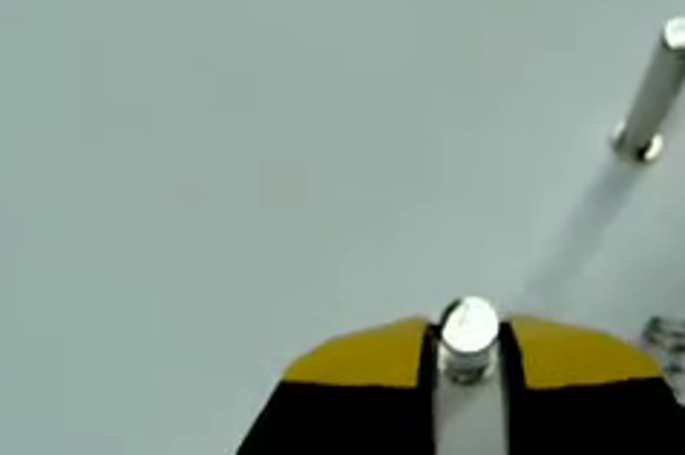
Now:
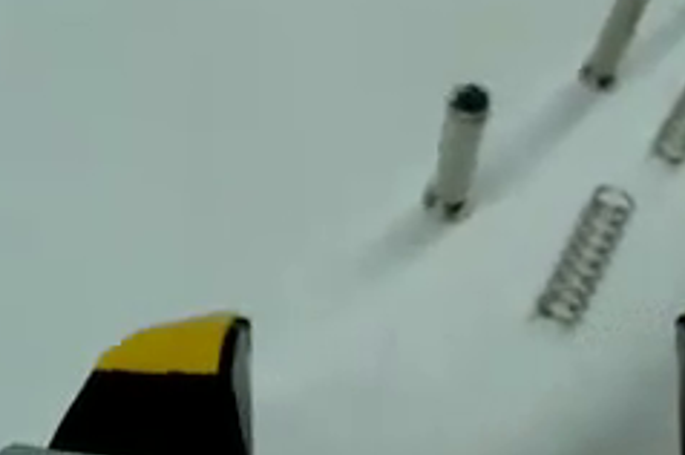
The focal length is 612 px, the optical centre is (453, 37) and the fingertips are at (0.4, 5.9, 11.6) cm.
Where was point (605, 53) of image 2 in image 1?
[641, 124]
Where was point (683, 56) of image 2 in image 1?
out of view
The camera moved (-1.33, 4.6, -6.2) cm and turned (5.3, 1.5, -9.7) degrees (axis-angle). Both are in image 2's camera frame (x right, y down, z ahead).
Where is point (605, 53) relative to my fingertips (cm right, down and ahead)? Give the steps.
Match in image 1: (641, 124)
Lens distortion: small
Without the rotation = (641, 124) rotated by (-5.3, -1.5, 9.7) degrees = (605, 211)
Shift in y = 211 - 53 = 158 px
Pixels from centre = 211 - 37 = 174 px
Depth = (focal length * move down - pixels from centre * move ahead) / shift = (612 * 4.6 - 174 * (-6.2)) / 158 = (2815.2 - (-1078.8)) / 158 = 3894 / 158 = 24.6 cm
Right of the camera ≈ 6.3 cm
Down from the camera ≈ 0.6 cm
From the fingertips = (right, down, depth) - fingertips = (6.3, 0.6, 24.6) - (0.4, 5.9, 11.6) = (5.9, -5.3, 13.0) cm
If I closed now, would that point be between the fingertips? no
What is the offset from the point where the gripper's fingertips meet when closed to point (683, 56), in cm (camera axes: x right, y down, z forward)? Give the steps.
Match in image 1: out of view, so can't triangulate
Depth ≈ 27.4 cm
Right of the camera ≈ 10.9 cm
Down from the camera ≈ 0.9 cm
From the fingertips = (right, down, depth) - fingertips = (10.9, 0.9, 27.4) - (0.4, 5.9, 11.6) = (10.5, -5.0, 15.8) cm
If I closed now, would that point be between the fingertips? no
